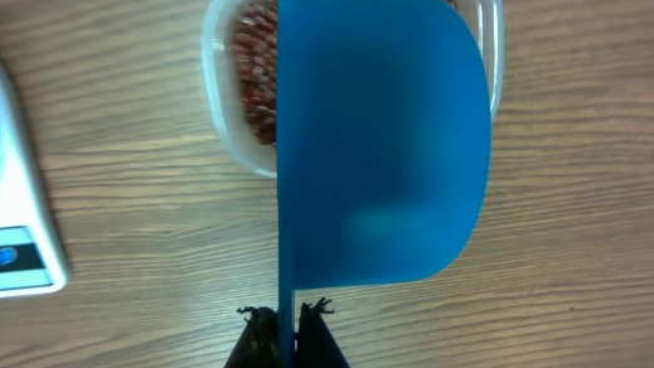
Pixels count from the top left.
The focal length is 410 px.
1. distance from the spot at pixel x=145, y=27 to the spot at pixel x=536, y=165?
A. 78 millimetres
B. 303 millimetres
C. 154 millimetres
B.
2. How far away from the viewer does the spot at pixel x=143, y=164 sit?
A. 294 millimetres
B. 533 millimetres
A.
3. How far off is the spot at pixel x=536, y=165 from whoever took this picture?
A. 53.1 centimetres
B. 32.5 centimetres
B.
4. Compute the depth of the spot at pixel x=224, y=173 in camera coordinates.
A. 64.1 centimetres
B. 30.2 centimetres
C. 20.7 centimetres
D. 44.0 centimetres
B.
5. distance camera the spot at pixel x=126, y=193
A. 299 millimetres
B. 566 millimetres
A.
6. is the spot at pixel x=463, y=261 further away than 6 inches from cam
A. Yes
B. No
A.
